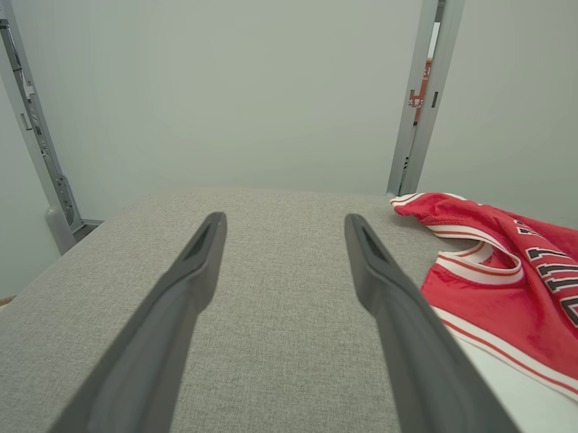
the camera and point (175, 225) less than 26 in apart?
yes

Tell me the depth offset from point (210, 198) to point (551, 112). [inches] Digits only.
7.8

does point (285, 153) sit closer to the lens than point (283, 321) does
no

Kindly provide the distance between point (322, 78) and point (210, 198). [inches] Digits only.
16.0

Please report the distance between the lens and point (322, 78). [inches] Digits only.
26.4

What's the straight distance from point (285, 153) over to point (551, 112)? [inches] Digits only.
24.3

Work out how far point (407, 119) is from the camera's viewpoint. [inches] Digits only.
27.7

